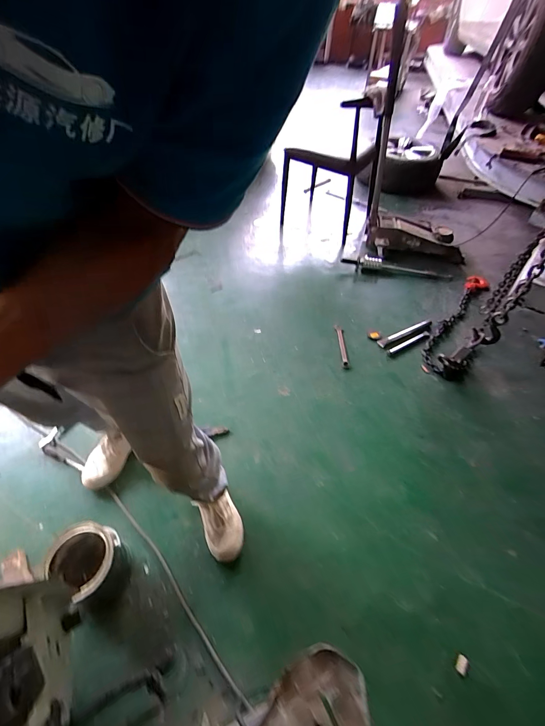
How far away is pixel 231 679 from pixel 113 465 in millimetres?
656

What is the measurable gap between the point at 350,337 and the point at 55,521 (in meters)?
1.289

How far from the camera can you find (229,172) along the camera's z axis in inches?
9.29

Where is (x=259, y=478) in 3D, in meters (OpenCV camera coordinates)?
(-0.045, 0.388, 1.092)

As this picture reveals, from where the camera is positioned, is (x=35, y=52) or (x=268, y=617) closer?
(x=35, y=52)

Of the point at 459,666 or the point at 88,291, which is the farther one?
the point at 459,666

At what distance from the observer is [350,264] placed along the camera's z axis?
1875 mm

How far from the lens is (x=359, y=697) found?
558mm

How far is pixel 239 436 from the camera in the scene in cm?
117.2

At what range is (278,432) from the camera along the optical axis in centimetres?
117.5

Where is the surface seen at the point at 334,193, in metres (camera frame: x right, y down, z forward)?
(0.451, -1.224, 2.356)

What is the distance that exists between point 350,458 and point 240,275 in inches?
46.53

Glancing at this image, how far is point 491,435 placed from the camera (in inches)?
47.87

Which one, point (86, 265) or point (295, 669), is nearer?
point (86, 265)

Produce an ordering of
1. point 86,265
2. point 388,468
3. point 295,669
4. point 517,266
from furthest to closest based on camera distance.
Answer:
point 517,266 → point 388,468 → point 295,669 → point 86,265

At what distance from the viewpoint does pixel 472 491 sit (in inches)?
42.43

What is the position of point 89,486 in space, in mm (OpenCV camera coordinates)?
(-581, 392, 1038)

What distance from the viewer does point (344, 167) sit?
166.9cm

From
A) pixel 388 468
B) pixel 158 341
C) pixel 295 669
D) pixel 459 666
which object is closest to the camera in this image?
pixel 158 341

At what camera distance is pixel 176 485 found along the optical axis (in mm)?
591

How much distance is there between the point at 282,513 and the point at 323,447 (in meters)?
0.261

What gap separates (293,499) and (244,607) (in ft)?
1.025

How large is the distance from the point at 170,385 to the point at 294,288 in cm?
138.6
